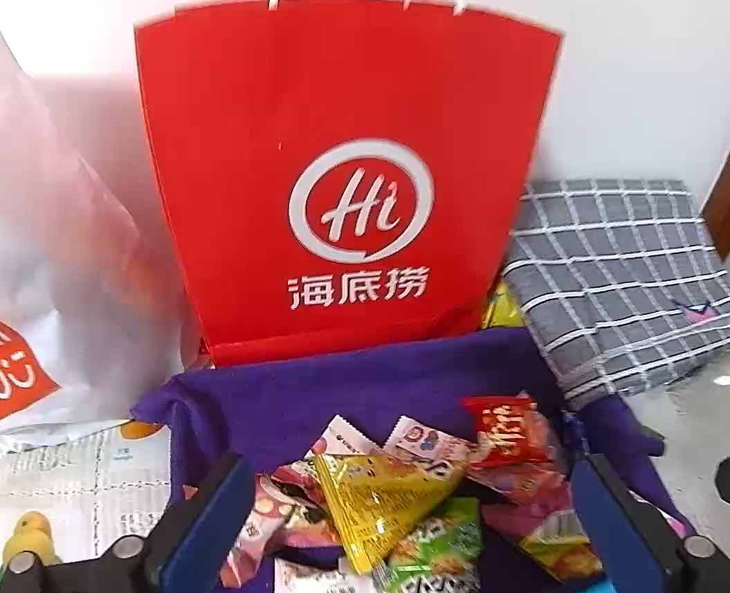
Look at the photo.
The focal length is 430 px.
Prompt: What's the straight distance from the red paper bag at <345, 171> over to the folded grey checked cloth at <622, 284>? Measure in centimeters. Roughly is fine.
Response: About 30cm

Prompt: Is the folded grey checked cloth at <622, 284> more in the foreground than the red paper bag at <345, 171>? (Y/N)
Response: N

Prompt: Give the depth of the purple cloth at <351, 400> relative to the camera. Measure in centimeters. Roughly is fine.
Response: About 32cm

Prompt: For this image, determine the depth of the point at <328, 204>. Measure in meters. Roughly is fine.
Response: About 0.24m

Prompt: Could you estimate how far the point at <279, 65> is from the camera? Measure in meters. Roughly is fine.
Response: About 0.18m

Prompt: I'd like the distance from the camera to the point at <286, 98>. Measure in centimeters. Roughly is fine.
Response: About 19cm

